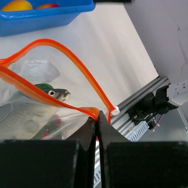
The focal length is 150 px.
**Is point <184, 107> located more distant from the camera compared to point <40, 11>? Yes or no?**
yes

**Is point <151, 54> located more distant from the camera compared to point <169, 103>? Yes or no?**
yes

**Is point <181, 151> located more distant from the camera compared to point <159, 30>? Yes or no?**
no

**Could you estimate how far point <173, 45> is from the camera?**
about 30.0 in

